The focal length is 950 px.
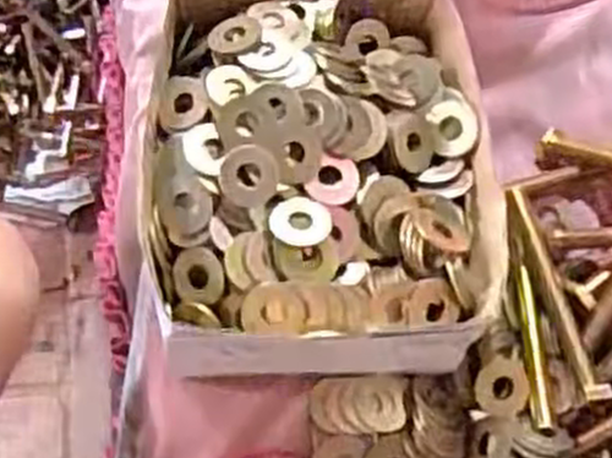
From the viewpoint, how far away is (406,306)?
1.292 ft

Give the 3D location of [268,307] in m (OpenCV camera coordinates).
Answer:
(-0.016, 0.032, 0.390)

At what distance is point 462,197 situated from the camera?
0.421m

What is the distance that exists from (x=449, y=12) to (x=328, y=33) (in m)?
0.058

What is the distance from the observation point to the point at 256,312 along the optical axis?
39.3 cm

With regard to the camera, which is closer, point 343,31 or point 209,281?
point 209,281

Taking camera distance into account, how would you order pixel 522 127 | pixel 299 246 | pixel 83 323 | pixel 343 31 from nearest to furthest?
pixel 299 246
pixel 343 31
pixel 522 127
pixel 83 323

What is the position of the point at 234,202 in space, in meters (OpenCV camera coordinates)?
(-0.030, -0.011, 0.394)

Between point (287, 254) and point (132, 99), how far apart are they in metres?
0.161

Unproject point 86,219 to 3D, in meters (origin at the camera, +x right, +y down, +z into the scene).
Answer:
(-0.220, -0.009, 0.936)

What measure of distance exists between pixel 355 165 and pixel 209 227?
67 mm

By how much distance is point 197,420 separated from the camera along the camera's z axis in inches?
16.66

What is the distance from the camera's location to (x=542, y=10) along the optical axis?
528mm

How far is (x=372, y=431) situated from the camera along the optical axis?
0.429 meters

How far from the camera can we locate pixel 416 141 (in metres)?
0.423

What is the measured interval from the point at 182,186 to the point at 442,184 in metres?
0.113

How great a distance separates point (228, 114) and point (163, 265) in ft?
0.228

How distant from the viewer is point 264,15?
43.2cm

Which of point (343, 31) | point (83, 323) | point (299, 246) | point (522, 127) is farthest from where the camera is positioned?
point (83, 323)

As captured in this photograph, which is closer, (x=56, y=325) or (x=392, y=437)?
(x=392, y=437)

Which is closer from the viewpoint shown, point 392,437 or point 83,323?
point 392,437

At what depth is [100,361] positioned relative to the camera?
0.883 metres

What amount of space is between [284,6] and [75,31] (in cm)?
57.7
